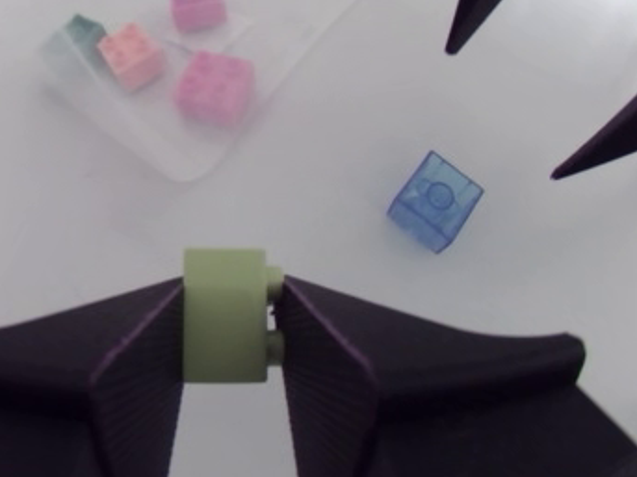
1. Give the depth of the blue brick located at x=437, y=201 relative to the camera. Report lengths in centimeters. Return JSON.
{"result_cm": 17.9}
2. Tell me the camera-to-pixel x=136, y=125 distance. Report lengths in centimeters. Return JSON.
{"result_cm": 20.3}
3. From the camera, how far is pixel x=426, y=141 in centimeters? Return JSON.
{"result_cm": 21.1}
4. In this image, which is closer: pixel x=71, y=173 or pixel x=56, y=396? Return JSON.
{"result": "pixel x=56, y=396"}
